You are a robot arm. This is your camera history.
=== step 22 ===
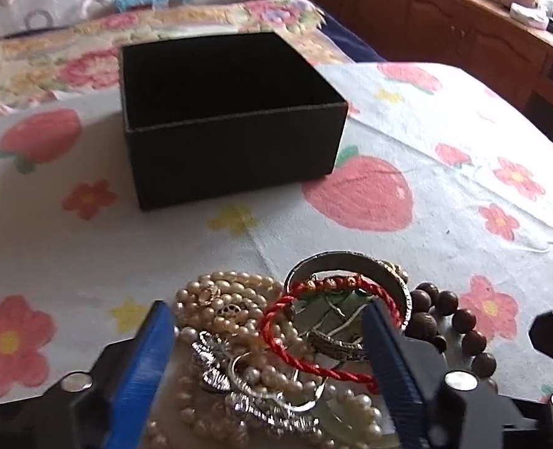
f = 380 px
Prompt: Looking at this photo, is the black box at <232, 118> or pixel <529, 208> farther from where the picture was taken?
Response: pixel <529, 208>

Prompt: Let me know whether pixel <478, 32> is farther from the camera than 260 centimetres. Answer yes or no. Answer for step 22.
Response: no

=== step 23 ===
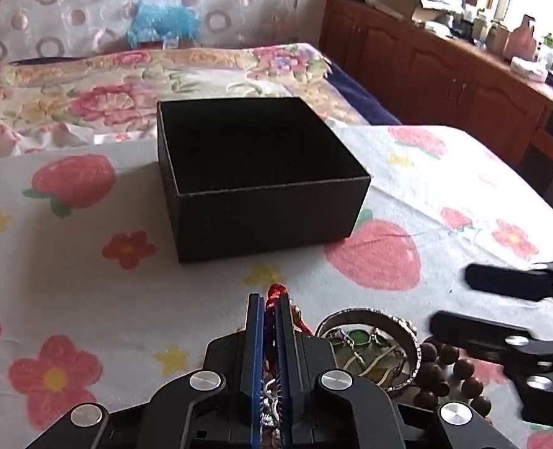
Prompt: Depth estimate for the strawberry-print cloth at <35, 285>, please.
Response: about 20.5 centimetres

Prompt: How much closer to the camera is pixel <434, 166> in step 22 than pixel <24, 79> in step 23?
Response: 73.0 centimetres

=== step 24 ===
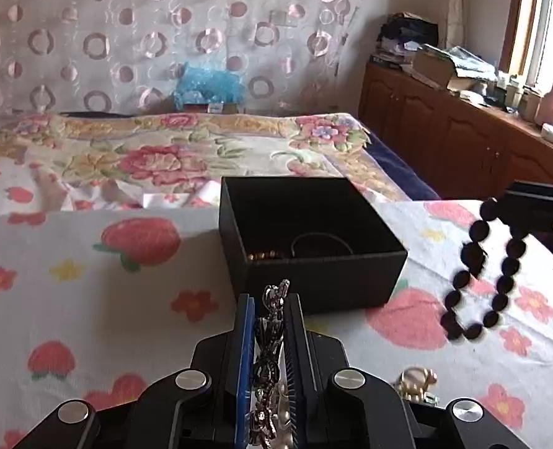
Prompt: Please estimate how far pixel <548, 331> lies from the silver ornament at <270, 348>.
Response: about 33.1 centimetres

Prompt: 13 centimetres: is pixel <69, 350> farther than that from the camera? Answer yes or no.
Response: yes

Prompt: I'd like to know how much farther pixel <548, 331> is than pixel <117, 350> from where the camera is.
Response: about 5.8 centimetres

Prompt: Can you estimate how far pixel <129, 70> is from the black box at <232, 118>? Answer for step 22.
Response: about 12.6 centimetres

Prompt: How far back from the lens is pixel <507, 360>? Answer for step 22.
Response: about 17.1 centimetres

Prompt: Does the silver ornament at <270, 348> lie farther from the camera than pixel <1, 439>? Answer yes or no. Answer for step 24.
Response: no

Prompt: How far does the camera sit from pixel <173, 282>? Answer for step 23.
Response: about 23.0 centimetres

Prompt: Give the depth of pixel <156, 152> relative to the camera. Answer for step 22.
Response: about 18.7 centimetres

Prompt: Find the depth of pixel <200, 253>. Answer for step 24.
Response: about 34.0 centimetres

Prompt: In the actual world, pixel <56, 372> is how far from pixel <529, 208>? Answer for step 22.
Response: about 33.5 centimetres

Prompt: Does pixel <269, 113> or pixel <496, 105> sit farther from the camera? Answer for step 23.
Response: pixel <496, 105>

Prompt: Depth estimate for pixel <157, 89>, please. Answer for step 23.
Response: about 107.6 centimetres

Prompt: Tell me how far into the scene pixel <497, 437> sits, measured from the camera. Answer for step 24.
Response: about 5.7 centimetres

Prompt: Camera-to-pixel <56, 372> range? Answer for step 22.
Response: about 14.5 centimetres

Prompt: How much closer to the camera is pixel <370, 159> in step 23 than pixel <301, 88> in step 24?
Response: 178.6 centimetres

